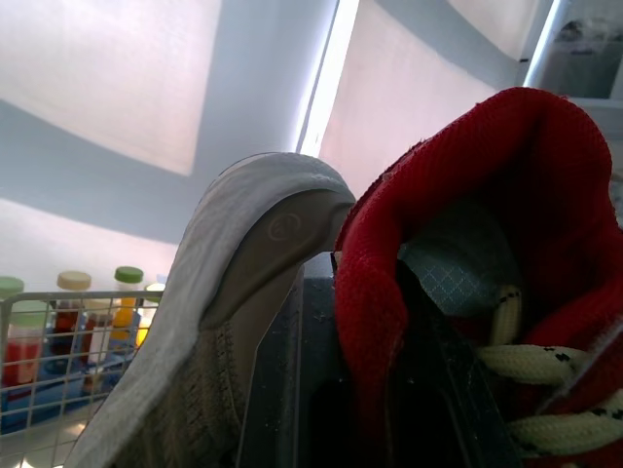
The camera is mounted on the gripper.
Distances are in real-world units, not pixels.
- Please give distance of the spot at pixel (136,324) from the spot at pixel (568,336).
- Close to 482 mm.
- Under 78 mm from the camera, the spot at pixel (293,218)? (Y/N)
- N
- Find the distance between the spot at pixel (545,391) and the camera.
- I'd estimate 64 mm.
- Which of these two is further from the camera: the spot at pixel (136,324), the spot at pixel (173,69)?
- My answer is the spot at pixel (173,69).
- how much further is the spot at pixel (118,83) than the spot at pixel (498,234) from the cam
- The spot at pixel (118,83) is 600 mm farther back.
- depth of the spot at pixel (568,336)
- 65 mm from the camera.
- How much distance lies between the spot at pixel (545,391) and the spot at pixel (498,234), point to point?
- That's roughly 37 mm.
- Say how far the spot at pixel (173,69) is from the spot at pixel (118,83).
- I get 109 mm.
